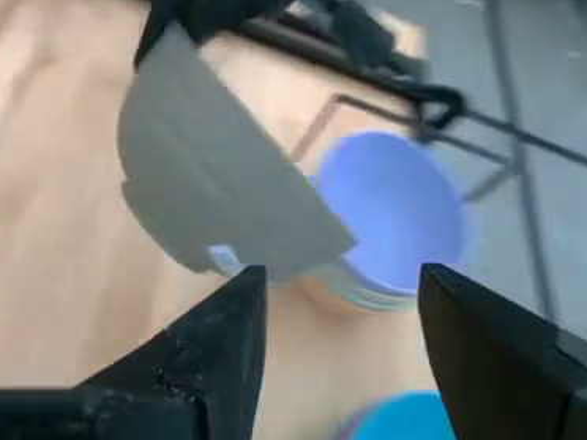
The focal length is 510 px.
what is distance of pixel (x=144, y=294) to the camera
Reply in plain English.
The image puts pixel (x=144, y=294) at a depth of 49.5 cm.
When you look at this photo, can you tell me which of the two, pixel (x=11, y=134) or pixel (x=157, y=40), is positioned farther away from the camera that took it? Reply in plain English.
Given pixel (x=11, y=134) and pixel (x=157, y=40), the farther one from the lens is pixel (x=11, y=134).
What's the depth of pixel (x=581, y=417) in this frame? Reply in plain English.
Pixel (x=581, y=417) sits 5.7 cm from the camera.
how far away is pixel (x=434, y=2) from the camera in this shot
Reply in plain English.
From where the picture was taken, pixel (x=434, y=2) is about 265.2 cm away.
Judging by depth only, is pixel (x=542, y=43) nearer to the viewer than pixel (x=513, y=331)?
No
